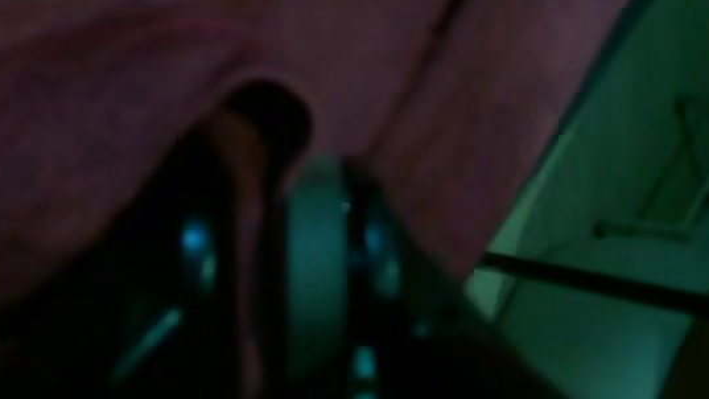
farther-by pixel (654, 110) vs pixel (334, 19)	69.8 inches.
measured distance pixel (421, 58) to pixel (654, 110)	75.1 inches.
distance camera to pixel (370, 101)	8.1 inches.
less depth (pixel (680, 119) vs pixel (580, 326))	Pixel (580, 326).
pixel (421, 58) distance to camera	8.6 inches.
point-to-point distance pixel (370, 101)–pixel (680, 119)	81.1 inches.
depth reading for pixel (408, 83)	8.5 inches.
